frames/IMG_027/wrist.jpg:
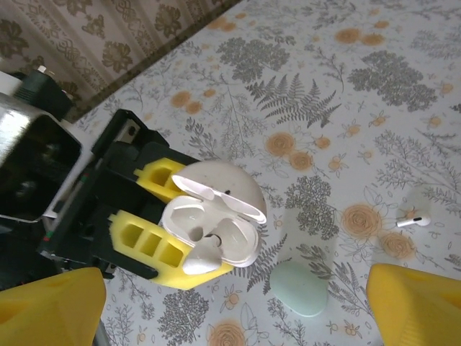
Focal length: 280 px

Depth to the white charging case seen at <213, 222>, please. 13.1 cm
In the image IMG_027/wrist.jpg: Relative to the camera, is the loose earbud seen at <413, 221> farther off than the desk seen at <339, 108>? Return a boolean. False
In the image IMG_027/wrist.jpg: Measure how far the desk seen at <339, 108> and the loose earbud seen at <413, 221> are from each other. 18.4 cm
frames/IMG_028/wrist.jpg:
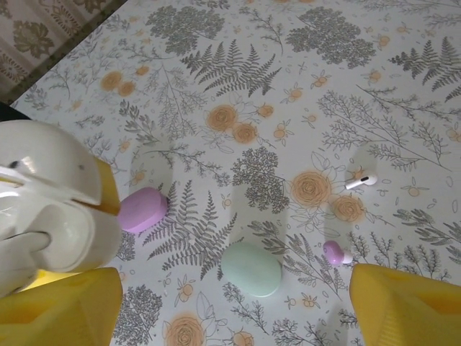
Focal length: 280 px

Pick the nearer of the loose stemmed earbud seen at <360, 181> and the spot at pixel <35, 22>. The loose stemmed earbud seen at <360, 181>
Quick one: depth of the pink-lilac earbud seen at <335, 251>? 25.6 cm
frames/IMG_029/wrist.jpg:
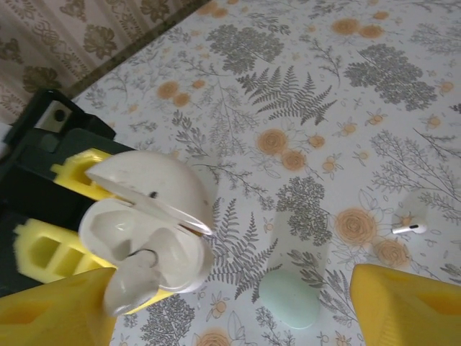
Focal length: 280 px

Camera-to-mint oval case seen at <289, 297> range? 26.2 cm
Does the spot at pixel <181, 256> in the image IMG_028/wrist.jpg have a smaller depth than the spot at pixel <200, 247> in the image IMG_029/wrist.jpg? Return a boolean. False
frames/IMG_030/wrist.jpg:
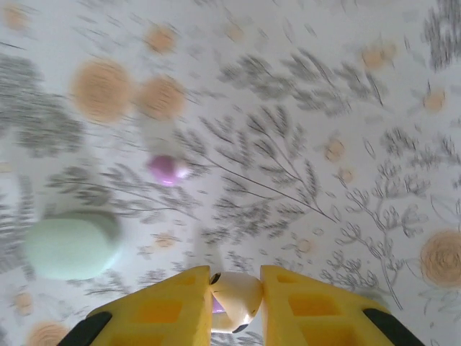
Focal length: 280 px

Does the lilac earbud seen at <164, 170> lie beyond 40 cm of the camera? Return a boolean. False
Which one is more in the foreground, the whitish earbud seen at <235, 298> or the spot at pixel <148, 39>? The whitish earbud seen at <235, 298>
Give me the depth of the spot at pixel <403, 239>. 18.7 cm
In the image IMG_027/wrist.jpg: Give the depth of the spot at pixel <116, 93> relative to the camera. 57.7 cm
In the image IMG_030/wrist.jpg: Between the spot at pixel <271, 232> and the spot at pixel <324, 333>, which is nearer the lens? The spot at pixel <324, 333>
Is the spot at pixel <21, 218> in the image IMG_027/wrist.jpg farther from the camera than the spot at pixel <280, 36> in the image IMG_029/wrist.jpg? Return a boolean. False
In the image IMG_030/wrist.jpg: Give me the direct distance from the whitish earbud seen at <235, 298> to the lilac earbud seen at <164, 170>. 11.1 cm
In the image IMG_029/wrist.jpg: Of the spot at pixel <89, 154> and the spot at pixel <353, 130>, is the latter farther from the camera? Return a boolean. True
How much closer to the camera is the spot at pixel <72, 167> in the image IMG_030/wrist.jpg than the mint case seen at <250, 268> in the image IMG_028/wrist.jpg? 6.0 cm
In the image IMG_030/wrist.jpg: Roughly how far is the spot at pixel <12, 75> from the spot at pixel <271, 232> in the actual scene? 21.0 cm
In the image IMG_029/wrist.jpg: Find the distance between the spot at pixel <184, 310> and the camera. 30.3 cm
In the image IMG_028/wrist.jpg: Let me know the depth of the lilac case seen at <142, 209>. 31.3 cm
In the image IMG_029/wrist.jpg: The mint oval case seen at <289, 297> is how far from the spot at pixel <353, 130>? 21.7 cm
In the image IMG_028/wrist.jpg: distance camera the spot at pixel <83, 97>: 45.6 cm
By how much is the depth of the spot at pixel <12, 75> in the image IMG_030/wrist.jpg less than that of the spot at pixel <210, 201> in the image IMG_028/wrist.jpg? 12.9 cm
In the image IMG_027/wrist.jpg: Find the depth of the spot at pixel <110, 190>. 16.4 cm
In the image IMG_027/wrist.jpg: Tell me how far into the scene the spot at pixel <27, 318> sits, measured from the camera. 6.2 cm
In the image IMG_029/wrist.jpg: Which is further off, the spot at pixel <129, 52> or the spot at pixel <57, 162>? The spot at pixel <129, 52>
